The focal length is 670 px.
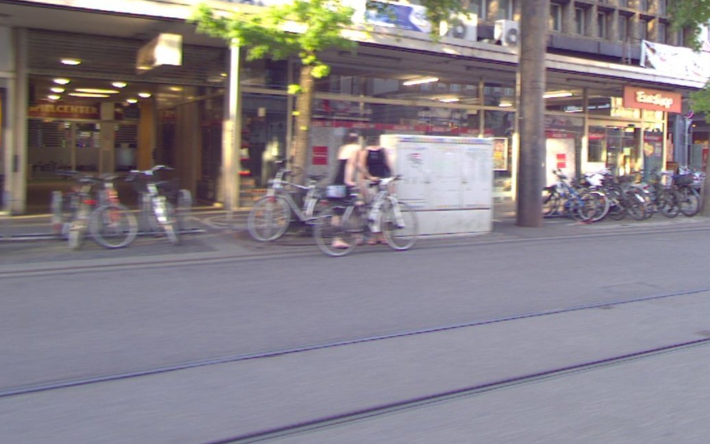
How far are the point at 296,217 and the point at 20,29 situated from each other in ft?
21.8

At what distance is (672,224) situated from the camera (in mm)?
12939

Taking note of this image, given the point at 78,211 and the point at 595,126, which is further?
the point at 595,126

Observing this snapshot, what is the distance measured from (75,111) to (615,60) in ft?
74.8

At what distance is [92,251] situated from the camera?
9.06m

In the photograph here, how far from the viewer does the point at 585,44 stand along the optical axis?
60.7 feet

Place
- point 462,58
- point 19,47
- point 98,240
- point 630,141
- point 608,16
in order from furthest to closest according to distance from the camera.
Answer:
point 630,141 > point 608,16 > point 462,58 > point 19,47 > point 98,240

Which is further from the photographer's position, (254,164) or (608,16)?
(608,16)

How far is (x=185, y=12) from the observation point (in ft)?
36.5

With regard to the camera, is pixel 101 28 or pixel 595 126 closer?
pixel 101 28

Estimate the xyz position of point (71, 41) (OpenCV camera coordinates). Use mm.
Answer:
(-6100, -3776, 14856)

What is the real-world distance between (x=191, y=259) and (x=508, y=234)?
206 inches

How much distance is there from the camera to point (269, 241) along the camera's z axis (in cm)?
989

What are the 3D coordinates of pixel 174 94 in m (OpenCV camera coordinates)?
(-5.03, -3.49, 19.20)

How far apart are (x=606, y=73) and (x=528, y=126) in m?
6.74

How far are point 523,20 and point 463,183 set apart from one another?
11.2 ft

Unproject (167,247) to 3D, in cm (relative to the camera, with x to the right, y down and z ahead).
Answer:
(-250, 31, 942)

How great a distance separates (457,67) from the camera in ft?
56.7

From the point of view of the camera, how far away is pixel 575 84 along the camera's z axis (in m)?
20.6

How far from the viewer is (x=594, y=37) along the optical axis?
18.8m

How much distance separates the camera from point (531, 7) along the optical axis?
1227 centimetres

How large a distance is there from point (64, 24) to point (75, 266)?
6.60 meters

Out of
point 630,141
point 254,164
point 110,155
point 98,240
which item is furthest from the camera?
point 110,155
